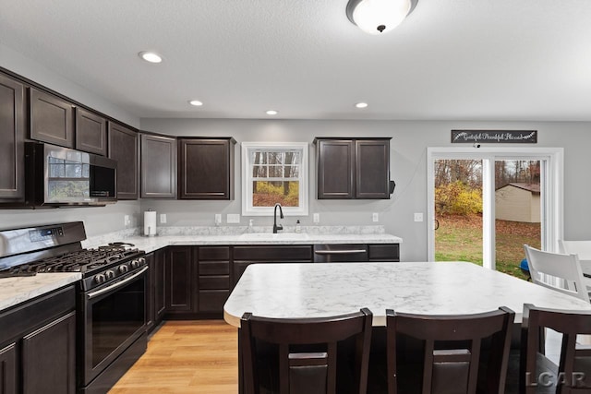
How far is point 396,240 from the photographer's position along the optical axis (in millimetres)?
3412

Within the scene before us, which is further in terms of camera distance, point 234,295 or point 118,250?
point 118,250

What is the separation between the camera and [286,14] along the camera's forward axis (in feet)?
5.61

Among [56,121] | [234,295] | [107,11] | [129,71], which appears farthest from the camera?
[129,71]

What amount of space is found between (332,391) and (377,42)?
6.81 feet

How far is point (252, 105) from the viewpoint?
3.40 m

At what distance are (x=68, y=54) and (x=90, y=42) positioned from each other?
34 cm

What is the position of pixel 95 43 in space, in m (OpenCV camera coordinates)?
(-1.41, -1.08, 2.04)

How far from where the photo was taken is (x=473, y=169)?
4156 millimetres

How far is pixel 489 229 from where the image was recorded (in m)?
4.11

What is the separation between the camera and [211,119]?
395 cm

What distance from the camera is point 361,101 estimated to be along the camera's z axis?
128 inches

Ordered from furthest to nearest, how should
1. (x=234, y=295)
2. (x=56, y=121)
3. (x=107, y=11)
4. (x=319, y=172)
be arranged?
(x=319, y=172), (x=56, y=121), (x=107, y=11), (x=234, y=295)

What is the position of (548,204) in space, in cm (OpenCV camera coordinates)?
(361, 11, 411)

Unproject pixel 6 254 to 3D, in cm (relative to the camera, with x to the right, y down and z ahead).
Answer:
(-199, 39, 199)

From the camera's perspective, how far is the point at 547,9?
1660 millimetres

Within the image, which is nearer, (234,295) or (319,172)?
(234,295)

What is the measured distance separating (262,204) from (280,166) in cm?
59

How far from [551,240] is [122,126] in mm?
5664

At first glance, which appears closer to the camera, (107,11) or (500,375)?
(500,375)

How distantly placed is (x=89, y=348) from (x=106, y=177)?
4.65 ft

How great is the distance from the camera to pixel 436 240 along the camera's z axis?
13.5ft

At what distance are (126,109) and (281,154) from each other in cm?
201
